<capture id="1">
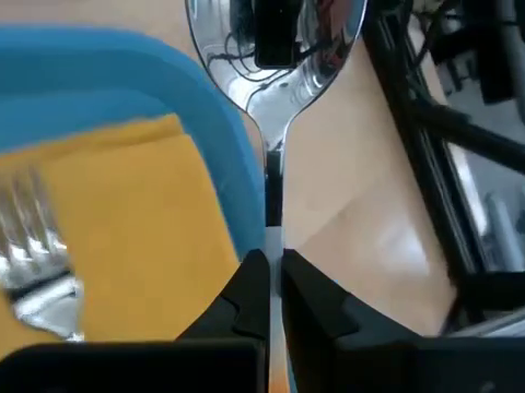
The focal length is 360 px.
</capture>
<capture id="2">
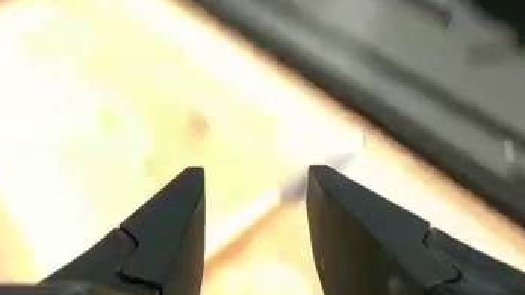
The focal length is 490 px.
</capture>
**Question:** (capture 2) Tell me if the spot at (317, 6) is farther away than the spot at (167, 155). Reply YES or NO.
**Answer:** YES

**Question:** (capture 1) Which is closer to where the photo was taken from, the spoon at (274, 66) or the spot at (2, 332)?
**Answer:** The spoon at (274, 66) is closest.

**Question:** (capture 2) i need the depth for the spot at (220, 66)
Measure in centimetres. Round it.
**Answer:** Close to 53 cm.

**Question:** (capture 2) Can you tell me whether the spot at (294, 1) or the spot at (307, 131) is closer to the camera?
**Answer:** I'd say the spot at (307, 131).

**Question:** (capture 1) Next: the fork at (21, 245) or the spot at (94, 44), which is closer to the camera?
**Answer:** Going with the fork at (21, 245).

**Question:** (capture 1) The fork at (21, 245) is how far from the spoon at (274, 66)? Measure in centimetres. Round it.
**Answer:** That's roughly 11 cm.

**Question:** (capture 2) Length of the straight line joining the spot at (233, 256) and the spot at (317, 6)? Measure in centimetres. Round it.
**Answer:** Roughly 201 cm in a straight line.

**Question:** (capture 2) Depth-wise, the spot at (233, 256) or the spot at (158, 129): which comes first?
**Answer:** The spot at (233, 256), I think.

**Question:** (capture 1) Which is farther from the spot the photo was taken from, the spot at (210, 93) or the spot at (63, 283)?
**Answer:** the spot at (210, 93)

